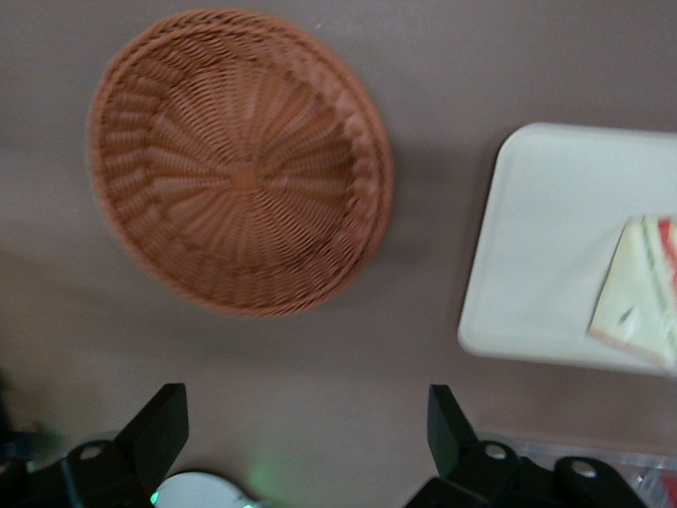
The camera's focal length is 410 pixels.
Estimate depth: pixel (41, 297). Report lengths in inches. 21.0 inches.
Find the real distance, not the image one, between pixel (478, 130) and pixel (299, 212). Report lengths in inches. 7.8 inches.
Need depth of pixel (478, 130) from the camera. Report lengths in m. 0.402 meters.
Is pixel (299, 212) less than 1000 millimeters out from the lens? Yes.
